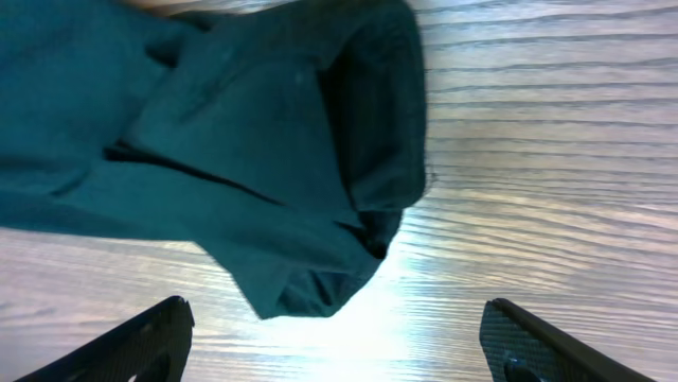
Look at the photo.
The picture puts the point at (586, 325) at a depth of 23.9 centimetres.
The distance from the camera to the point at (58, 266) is 28.6 centimetres.
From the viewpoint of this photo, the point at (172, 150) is 20.3 centimetres away.
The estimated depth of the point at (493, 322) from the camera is 8.9 centimetres.
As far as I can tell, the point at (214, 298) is 27.9 centimetres from the camera.
